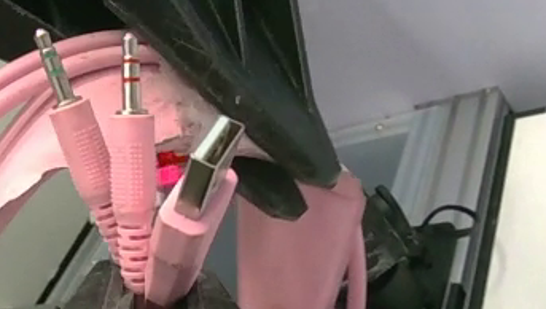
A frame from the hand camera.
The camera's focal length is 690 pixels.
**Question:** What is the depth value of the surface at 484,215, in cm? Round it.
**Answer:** 62 cm

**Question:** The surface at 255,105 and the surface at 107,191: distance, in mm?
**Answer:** 70 mm

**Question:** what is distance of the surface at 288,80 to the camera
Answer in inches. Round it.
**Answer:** 8 in

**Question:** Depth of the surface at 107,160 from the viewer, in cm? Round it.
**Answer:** 12 cm

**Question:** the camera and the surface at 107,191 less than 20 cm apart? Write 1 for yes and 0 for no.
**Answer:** 1

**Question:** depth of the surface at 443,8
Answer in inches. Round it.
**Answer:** 28 in

